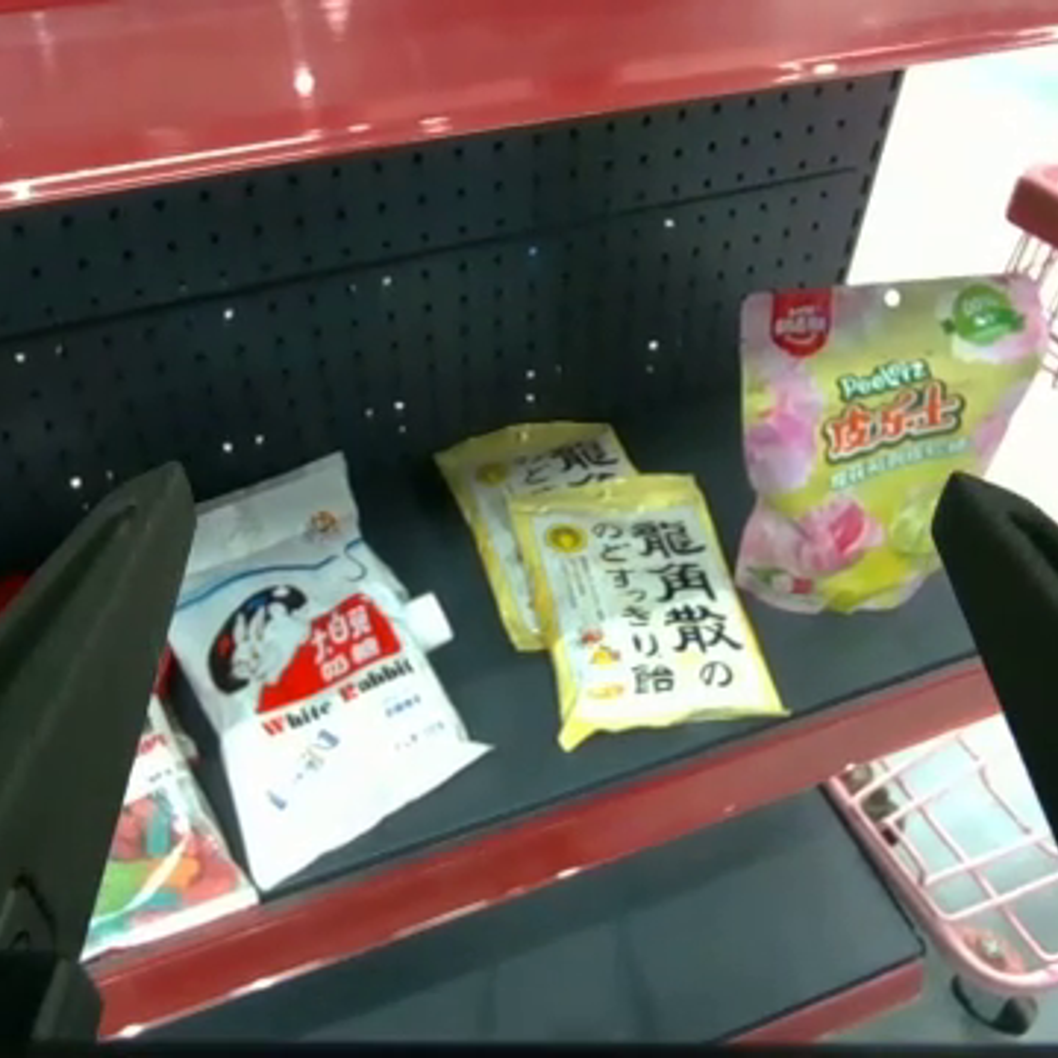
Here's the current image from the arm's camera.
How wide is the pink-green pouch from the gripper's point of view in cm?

15.2

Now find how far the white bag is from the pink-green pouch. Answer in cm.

35.4

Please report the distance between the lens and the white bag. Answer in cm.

52.6

